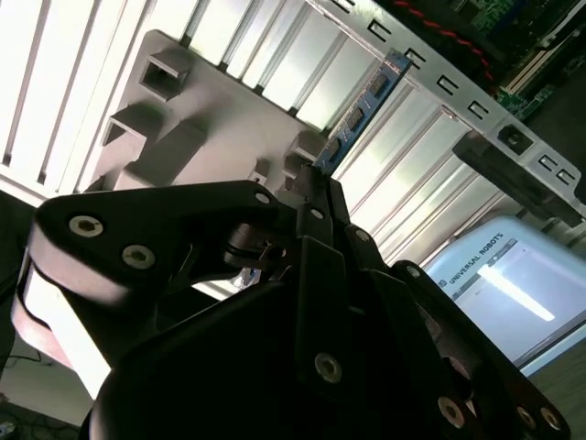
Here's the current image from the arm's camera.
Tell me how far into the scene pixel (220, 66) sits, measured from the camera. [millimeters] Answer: 344 mm
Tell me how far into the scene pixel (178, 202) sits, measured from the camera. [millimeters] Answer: 95 mm
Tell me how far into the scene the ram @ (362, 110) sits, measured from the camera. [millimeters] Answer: 157 mm
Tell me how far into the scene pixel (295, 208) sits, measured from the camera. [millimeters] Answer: 129 mm
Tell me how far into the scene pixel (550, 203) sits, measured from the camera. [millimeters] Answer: 232 mm
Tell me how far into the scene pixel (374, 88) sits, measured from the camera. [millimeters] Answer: 154 mm
